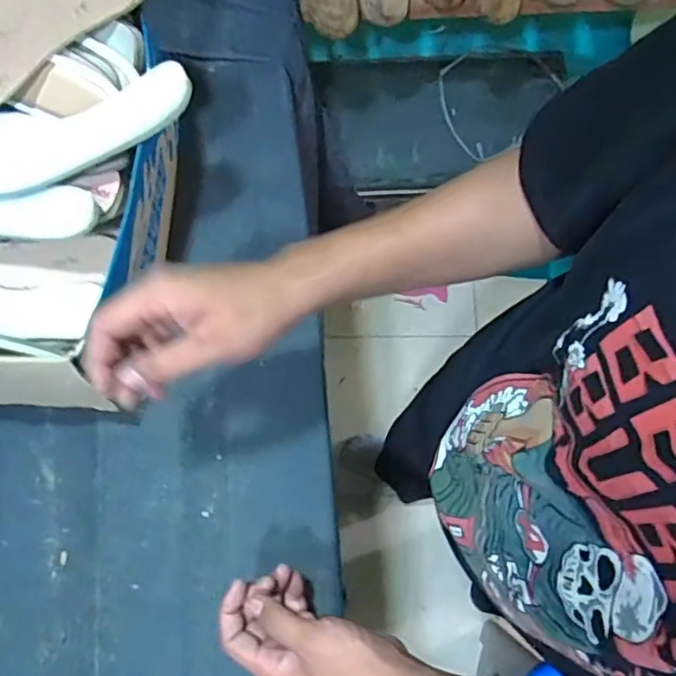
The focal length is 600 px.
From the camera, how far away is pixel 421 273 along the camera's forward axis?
441 mm

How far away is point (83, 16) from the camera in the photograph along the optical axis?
0.49 meters

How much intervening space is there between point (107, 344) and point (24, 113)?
28.3 cm

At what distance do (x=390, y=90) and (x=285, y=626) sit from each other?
0.88 meters

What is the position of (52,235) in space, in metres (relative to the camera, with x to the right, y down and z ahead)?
(-0.241, -0.086, 0.509)

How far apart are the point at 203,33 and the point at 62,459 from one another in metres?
0.53

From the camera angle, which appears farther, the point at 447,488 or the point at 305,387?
the point at 305,387

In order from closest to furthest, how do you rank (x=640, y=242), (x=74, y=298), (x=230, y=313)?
(x=640, y=242), (x=230, y=313), (x=74, y=298)

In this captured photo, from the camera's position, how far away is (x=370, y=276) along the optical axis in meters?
0.42

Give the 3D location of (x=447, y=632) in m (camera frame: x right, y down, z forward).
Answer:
(0.261, 0.703, 1.407)

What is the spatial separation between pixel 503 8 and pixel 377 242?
1.651 ft

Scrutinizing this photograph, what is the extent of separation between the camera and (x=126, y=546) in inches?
22.77

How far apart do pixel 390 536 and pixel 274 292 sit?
1217 mm

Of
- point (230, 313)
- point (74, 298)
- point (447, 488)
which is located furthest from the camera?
point (74, 298)

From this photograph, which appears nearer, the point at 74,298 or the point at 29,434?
the point at 74,298

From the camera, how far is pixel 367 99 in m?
1.02

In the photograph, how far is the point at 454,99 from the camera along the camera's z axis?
1.03 meters

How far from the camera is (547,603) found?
0.35 meters

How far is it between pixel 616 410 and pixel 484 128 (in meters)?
0.85

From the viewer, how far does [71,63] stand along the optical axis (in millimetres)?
506

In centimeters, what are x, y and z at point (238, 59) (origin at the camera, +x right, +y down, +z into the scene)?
(-12.1, -33.8, 73.8)

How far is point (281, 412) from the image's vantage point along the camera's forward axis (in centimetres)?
62.0

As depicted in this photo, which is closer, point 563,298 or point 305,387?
point 563,298
